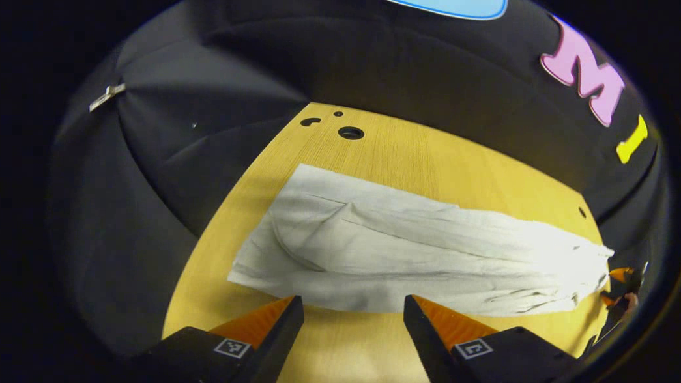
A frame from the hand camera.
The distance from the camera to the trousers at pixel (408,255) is 22.3 cm.
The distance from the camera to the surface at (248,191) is 28.2 cm.
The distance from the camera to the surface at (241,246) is 21.3 cm.
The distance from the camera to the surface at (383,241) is 23.5 cm.
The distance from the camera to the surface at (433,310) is 10.1 cm.
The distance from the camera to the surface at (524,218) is 29.8 cm.
